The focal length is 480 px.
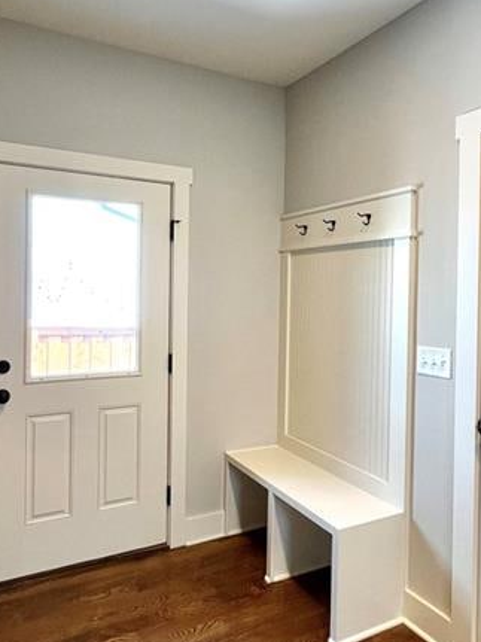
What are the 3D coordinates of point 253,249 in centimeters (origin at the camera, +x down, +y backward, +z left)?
(-45, -293, -8)

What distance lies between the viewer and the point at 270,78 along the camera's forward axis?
281 cm

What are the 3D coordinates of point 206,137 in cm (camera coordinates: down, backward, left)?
(-106, -272, 20)

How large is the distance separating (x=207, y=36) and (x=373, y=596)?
8.84 ft

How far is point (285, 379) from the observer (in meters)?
3.00

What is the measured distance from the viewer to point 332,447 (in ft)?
8.58

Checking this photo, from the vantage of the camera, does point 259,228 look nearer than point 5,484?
No

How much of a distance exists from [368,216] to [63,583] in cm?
231

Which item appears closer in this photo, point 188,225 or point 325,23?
point 325,23

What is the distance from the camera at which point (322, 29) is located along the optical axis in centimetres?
226

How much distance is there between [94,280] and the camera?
8.08ft

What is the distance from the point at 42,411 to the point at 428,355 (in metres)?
1.82

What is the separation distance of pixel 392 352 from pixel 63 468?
171cm

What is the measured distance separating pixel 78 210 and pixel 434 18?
183cm

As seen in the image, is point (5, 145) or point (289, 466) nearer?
point (5, 145)

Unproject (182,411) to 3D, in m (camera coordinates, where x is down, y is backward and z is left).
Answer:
(0.50, -2.73, 0.33)

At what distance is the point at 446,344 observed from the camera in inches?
77.9

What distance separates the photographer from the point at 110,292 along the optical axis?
2.50m

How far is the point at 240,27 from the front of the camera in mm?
2258

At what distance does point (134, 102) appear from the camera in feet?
8.22

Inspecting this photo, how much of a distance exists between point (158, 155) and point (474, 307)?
5.72 feet
